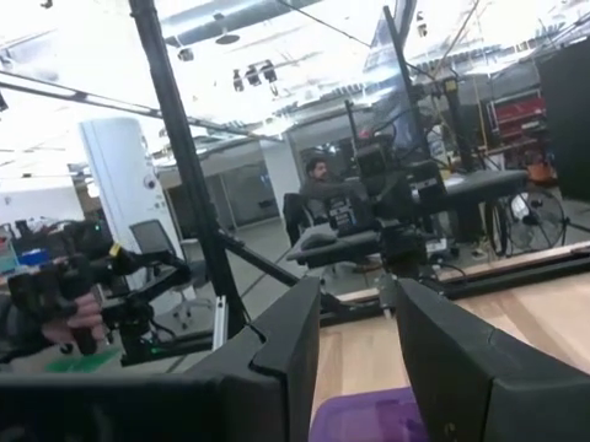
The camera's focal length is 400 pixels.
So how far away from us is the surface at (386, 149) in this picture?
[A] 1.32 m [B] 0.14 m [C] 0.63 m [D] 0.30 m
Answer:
C
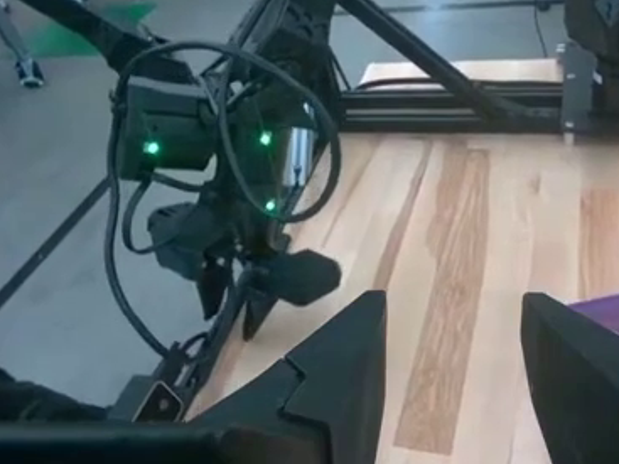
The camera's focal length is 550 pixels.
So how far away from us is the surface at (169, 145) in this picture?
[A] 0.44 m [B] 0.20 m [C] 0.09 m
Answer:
A
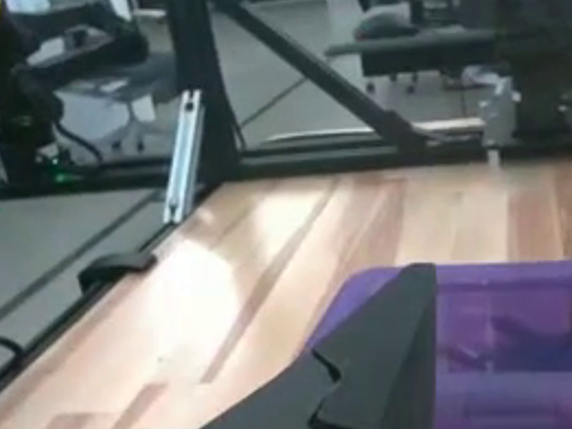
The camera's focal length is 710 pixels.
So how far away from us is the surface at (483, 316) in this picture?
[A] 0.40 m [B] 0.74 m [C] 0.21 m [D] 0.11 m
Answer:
A
